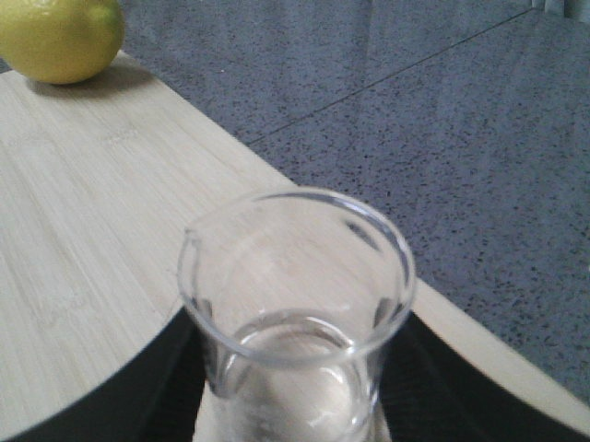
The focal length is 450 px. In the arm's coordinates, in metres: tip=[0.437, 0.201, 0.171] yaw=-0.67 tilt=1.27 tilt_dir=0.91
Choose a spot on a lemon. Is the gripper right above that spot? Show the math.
Lemon: pixel (60, 41)
Where the gripper would land: (306, 423)
Error right in the image ≈ -0.126 m
Error up in the image ≈ 0.185 m
Image right, in the arm's axes = (cos(yaw), sin(yaw)) = (cos(-0.67), sin(-0.67)) = (0.784, -0.621)
Image up, in the arm's axes = (-sin(yaw), cos(yaw)) = (0.621, 0.784)
Move = error right × image right + error up × image up = -0.126 × (0.784, -0.621) + 0.185 × (0.621, 0.784) = (0.016, 0.223) m
Target = tip + move = (0.437, 0.201) + (0.016, 0.223) = (0.453, 0.424) m
Distance to move = √(0.016² + 0.223²) = 0.224 m
Lined up (within 0.02 m)? 0.224 ≥ 0.02, so no
